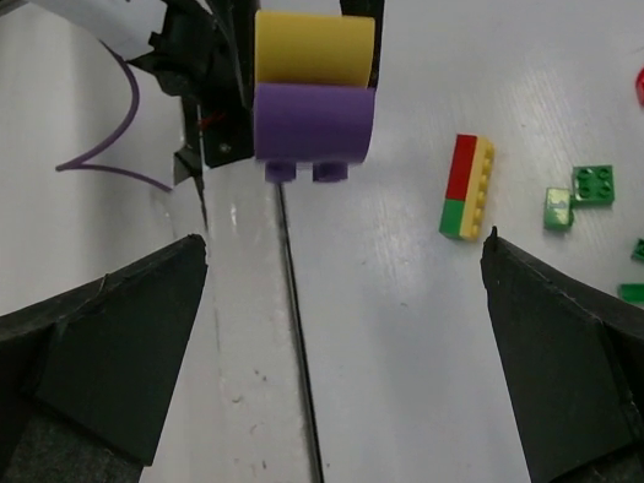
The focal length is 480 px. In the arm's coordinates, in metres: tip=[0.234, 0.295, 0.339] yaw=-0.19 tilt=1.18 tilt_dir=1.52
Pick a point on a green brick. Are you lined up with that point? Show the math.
Green brick: at (593, 182)
Where the gripper would land if lowered straight down: (473, 300)
Gap right in the image ≈ 0.113 m
Gap up in the image ≈ 0.097 m
Image right, in the arm's axes = (cos(yaw), sin(yaw)) = (cos(-0.19), sin(-0.19)) = (0.982, -0.189)
Image up, in the arm's axes = (-sin(yaw), cos(yaw)) = (0.189, 0.982)
Move = gap right × image right + gap up × image up = 0.113 × (0.982, -0.189) + 0.097 × (0.189, 0.982) = (0.129, 0.074) m
Goal = tip + move = (0.234, 0.295) + (0.129, 0.074) = (0.363, 0.369) m
Distance to move = √(0.129² + 0.074²) = 0.149 m
Lined up (within 0.02 m)? 0.149 ≥ 0.02, so no
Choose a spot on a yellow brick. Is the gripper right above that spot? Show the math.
Yellow brick: at (485, 151)
Where the gripper would land if lowered straight down: (473, 300)
Gap right in the image ≈ 0.023 m
Gap up in the image ≈ 0.133 m
Image right, in the arm's axes = (cos(yaw), sin(yaw)) = (cos(-0.19), sin(-0.19)) = (0.982, -0.189)
Image up, in the arm's axes = (-sin(yaw), cos(yaw)) = (0.189, 0.982)
Move = gap right × image right + gap up × image up = 0.023 × (0.982, -0.189) + 0.133 × (0.189, 0.982) = (0.048, 0.126) m
Goal = tip + move = (0.234, 0.295) + (0.048, 0.126) = (0.282, 0.421) m
Distance to move = √(0.048² + 0.126²) = 0.135 m
Lined up (within 0.02 m)? 0.135 ≥ 0.02, so no
